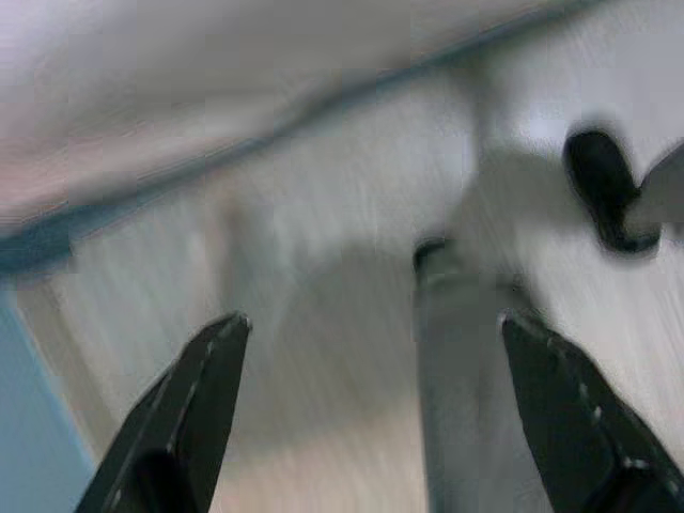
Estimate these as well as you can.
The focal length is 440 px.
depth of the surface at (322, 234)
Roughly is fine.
65 cm

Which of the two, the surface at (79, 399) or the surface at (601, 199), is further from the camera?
the surface at (79, 399)

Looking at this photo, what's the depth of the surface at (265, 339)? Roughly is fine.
70 cm

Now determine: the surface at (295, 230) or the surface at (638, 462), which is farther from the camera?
the surface at (295, 230)

